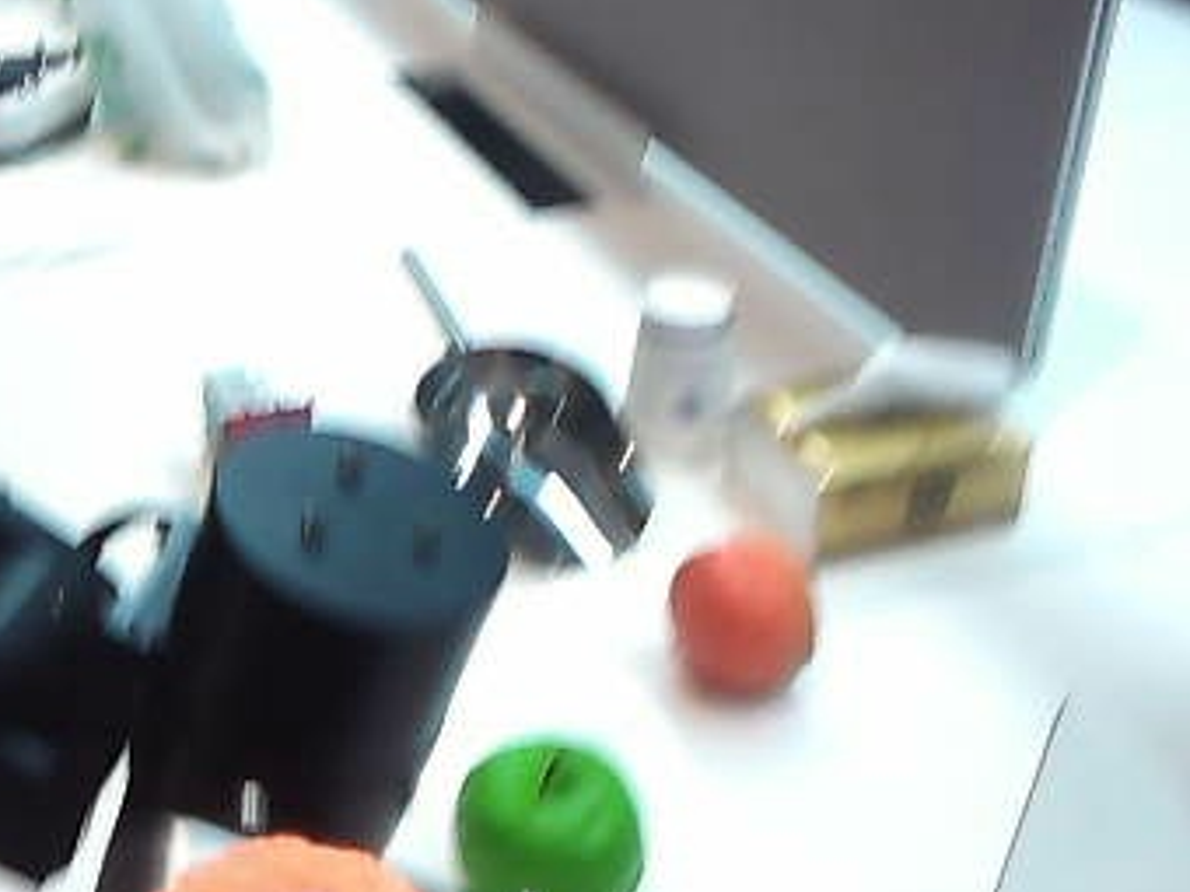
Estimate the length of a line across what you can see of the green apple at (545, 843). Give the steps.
Real size ≈ 7.4 cm
Edges: (456, 843), (642, 843)
Size in the image = 642 - 456 = 186 px
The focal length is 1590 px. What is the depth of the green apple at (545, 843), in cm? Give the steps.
Distance from the camera = focal length * real size / size in the image = 1590 * 7.4 / 186 = 63.3 cm
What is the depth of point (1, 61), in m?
1.501
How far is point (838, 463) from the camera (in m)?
0.867
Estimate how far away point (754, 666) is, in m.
0.764
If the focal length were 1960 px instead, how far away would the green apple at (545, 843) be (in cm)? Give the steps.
Distance from the camera = focal length * real size / size in the image = 1960 * 7.4 / 186 = 78.0 cm
